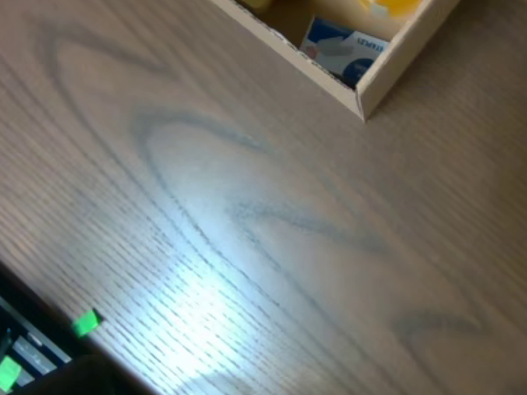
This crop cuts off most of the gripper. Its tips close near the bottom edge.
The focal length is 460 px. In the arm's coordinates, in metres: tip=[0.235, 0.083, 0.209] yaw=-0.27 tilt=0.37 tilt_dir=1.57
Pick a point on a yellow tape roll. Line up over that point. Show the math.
Yellow tape roll: at (392, 0)
Where the gripper would land: (355, 250)
Offset right in the image ≈ 0.021 m
Offset up in the image ≈ 0.160 m
Image right, in the arm's axes = (cos(yaw), sin(yaw)) = (cos(-0.27), sin(-0.27)) = (0.964, -0.267)
Image up, in the arm's axes = (-sin(yaw), cos(yaw)) = (0.267, 0.964)
Move = offset right × image right + offset up × image up = 0.021 × (0.964, -0.267) + 0.160 × (0.267, 0.964) = (0.063, 0.149) m
Goal = tip + move = (0.235, 0.083) + (0.063, 0.149) = (0.298, 0.232) m
Distance to move = √(0.063² + 0.149²) = 0.162 m
Lined up already (within 0.02 m)? 0.162 ≥ 0.02, so no
